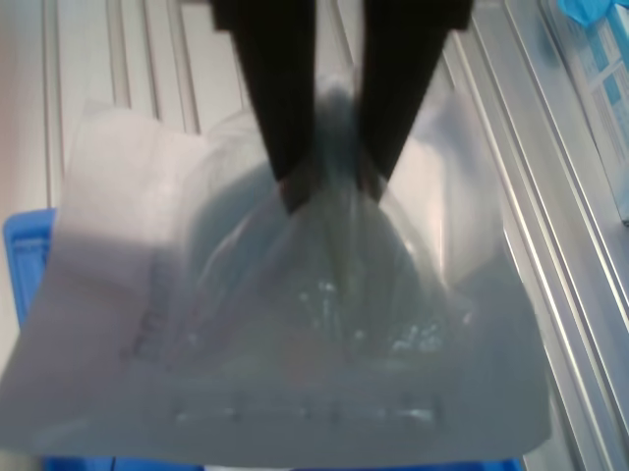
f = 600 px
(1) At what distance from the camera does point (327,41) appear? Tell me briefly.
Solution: Along the camera's viewing axis, point (327,41) is 45.0 cm out.
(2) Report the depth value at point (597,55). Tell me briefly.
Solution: The depth at point (597,55) is 51.9 cm.
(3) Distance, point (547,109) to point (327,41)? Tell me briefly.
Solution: The distance separating point (547,109) and point (327,41) is roughly 18.8 cm.
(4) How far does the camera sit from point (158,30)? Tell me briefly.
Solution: Point (158,30) appears at a camera distance of 40.7 cm.
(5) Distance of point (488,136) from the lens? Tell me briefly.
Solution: The picture puts point (488,136) at a depth of 45.5 cm.
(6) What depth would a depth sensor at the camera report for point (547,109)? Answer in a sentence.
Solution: The estimated depth of point (547,109) from the camera is 48.8 cm.
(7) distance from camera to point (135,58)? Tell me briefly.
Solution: The camera sees point (135,58) at a depth of 39.2 cm.
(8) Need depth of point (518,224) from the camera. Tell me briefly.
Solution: The camera sees point (518,224) at a depth of 42.9 cm.
